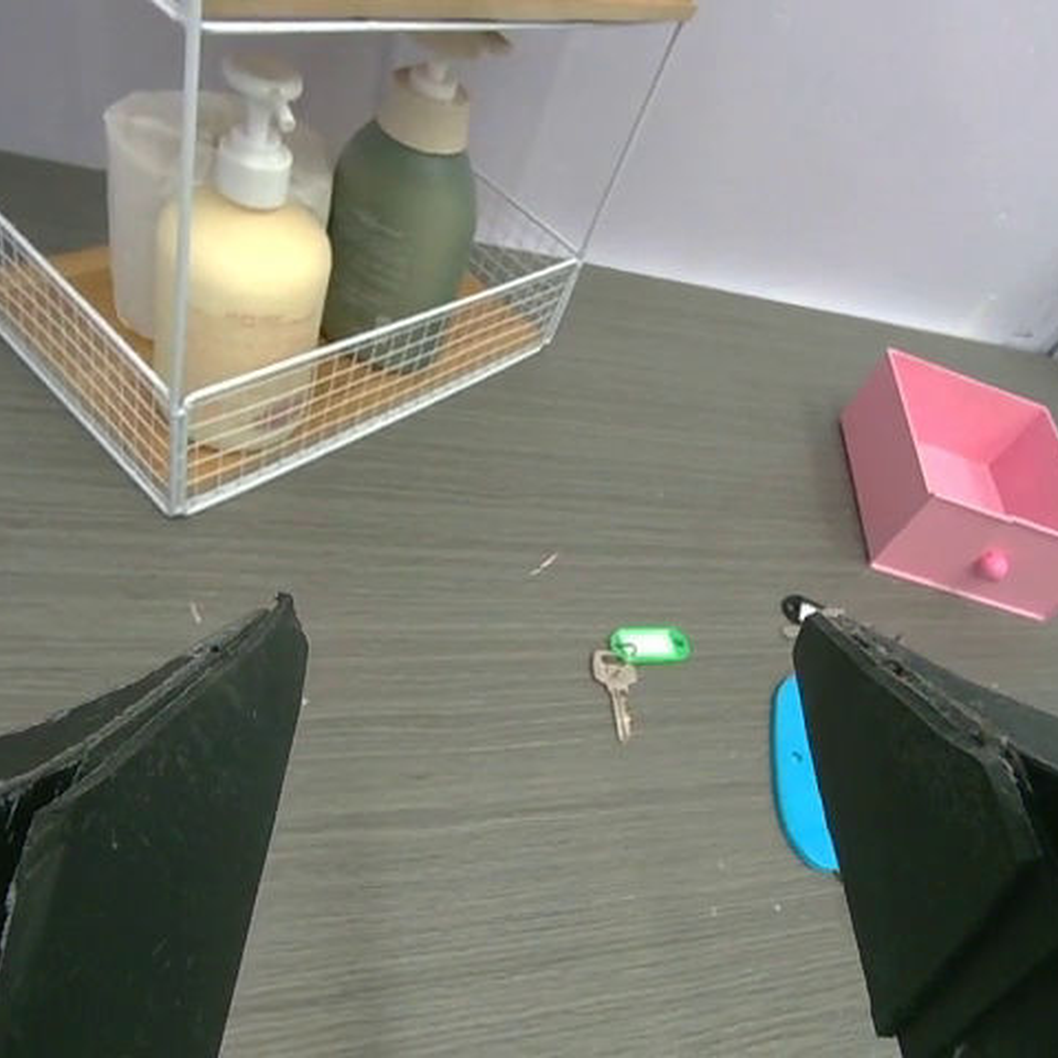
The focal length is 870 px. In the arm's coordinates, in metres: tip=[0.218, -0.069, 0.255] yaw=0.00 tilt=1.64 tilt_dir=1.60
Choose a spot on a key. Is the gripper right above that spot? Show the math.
Key: pixel (611, 671)
Where the gripper would land: (347, 1021)
Offset right in the image ≈ 0.109 m
Offset up in the image ≈ 0.177 m
Image right, in the arm's axes = (cos(yaw), sin(yaw)) = (cos(0.00), sin(0.00)) = (1.000, 0.000)
Image up, in the arm's axes = (-sin(yaw), cos(yaw)) = (0.000, 1.000)
Move = offset right · image right + offset up · image up = 0.109 · (1.000, 0.000) + 0.177 · (0.000, 1.000) = (0.109, 0.177) m
New position = tip + move = (0.218, -0.069) + (0.109, 0.177) = (0.327, 0.108) m
Length of the move = √(0.109² + 0.177²) = 0.208 m
Lined up (within 0.02 m)? 0.208 ≥ 0.02, so no
